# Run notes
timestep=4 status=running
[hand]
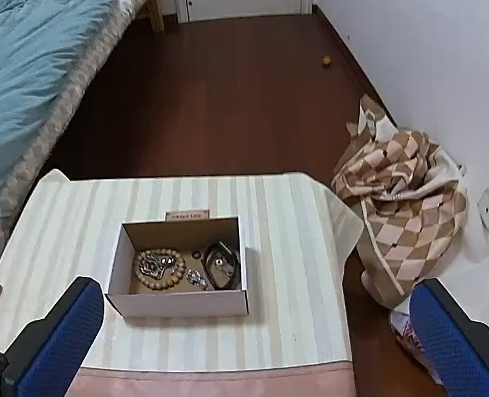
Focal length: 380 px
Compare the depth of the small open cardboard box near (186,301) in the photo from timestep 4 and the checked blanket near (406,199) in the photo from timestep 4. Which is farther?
checked blanket
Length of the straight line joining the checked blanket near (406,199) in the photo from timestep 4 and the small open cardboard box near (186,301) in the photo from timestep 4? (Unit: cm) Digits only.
69.0
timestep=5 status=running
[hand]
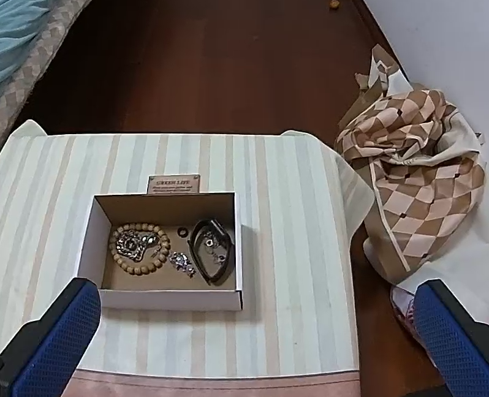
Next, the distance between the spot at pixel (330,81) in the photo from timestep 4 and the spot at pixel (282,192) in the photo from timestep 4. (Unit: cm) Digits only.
130.4
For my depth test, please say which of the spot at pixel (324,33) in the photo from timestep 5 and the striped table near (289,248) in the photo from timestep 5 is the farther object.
spot at pixel (324,33) in the photo from timestep 5
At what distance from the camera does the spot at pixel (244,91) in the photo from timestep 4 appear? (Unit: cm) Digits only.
175.0
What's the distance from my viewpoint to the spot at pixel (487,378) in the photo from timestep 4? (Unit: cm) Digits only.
6.6
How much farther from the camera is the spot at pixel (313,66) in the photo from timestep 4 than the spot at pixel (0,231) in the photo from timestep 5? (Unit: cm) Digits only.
140.4
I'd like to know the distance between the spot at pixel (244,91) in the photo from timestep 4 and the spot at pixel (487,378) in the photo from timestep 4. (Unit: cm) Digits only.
177.2
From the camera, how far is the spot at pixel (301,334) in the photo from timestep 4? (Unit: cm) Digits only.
48.1
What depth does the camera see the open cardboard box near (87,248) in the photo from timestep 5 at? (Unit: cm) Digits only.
41.1
